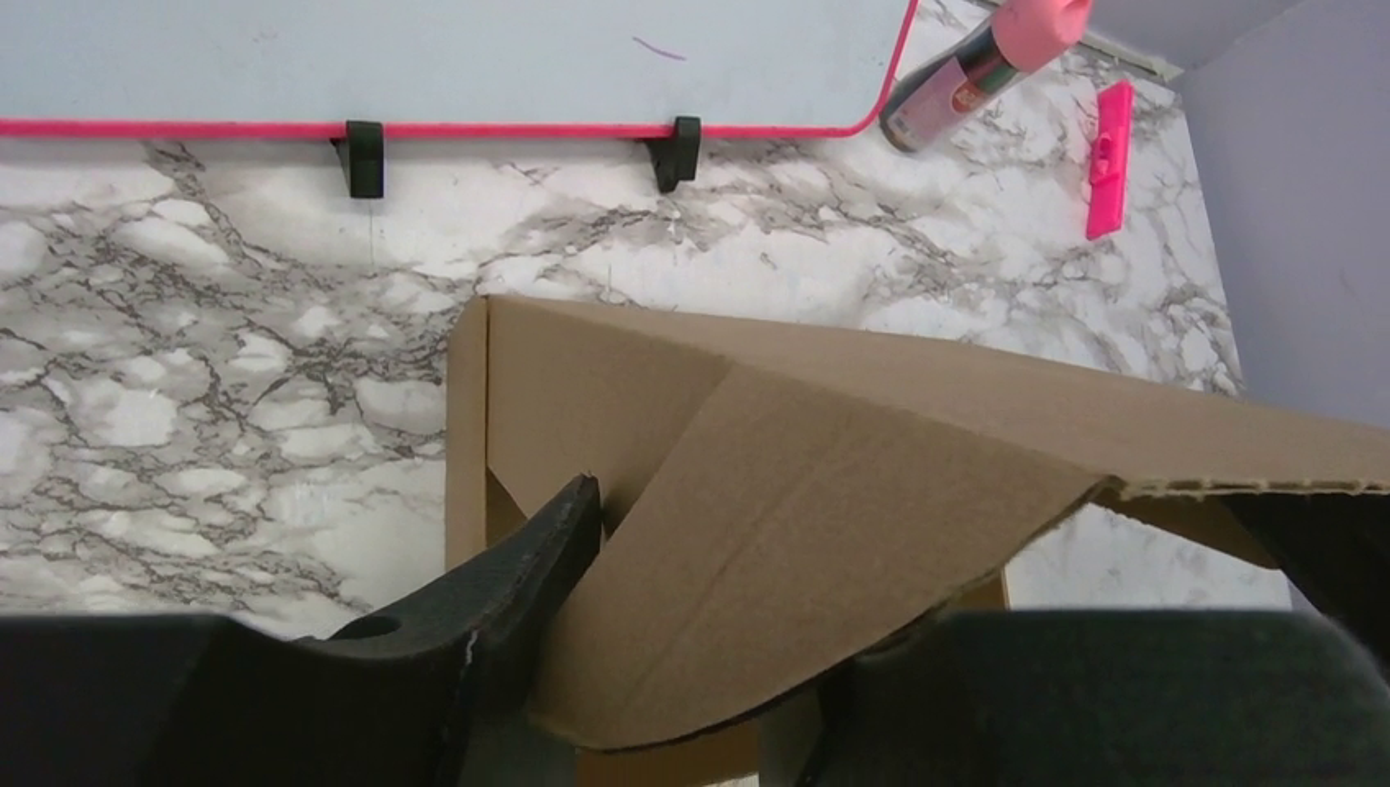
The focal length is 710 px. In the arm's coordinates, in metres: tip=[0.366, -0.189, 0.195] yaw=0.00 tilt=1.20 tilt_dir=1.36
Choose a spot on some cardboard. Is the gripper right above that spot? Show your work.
Cardboard: at (831, 466)
Where the gripper would land: (475, 545)
Gap right in the image ≈ -0.019 m (measured parallel to the ground, though from here the point appears right of the landing spot)
Gap up in the image ≈ -0.008 m (measured parallel to the ground, though from here the point appears above the landing spot)
Image right, in the arm's axes = (cos(yaw), sin(yaw)) = (cos(0.00), sin(0.00)) = (1.000, 0.000)
Image up, in the arm's axes = (-sin(yaw), cos(yaw)) = (0.000, 1.000)
Move = gap right * image right + gap up * image up = -0.019 * (1.000, 0.000) + (-0.008) * (0.000, 1.000) = (-0.019, -0.008) m
Target = tip + move = (0.366, -0.189) + (-0.019, -0.008) = (0.347, -0.197) m
Distance to move = sqrt((-0.019)^2 + (-0.008)^2) = 0.021 m
Lined up (within 0.02 m)? 0.021 >= 0.02, so no
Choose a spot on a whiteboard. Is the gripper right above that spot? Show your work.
Whiteboard: at (431, 66)
Where the gripper would land: (475, 545)
Gap right in the image ≈ -0.044 m
Gap up in the image ≈ 0.184 m
Image right, in the arm's axes = (cos(yaw), sin(yaw)) = (cos(0.00), sin(0.00)) = (1.000, 0.000)
Image up, in the arm's axes = (-sin(yaw), cos(yaw)) = (0.000, 1.000)
Move = gap right * image right + gap up * image up = -0.044 * (1.000, 0.000) + 0.184 * (0.000, 1.000) = (-0.044, 0.184) m
Target = tip + move = (0.366, -0.189) + (-0.044, 0.184) = (0.322, -0.005) m
Distance to move = sqrt((-0.044)^2 + 0.184^2) = 0.189 m
Lined up (within 0.02 m)? 0.189 >= 0.02, so no
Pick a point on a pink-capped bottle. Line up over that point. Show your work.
Pink-capped bottle: at (1000, 66)
Where the gripper would land: (475, 545)
Gap right in the image ≈ 0.249 m
Gap up in the image ≈ 0.272 m
Image right, in the arm's axes = (cos(yaw), sin(yaw)) = (cos(0.00), sin(0.00)) = (1.000, 0.000)
Image up, in the arm's axes = (-sin(yaw), cos(yaw)) = (0.000, 1.000)
Move = gap right * image right + gap up * image up = 0.249 * (1.000, 0.000) + 0.272 * (0.000, 1.000) = (0.249, 0.272) m
Target = tip + move = (0.366, -0.189) + (0.249, 0.272) = (0.615, 0.083) m
Distance to move = sqrt(0.249^2 + 0.272^2) = 0.369 m
Lined up before the move (within 0.02 m)? 0.369 >= 0.02, so no
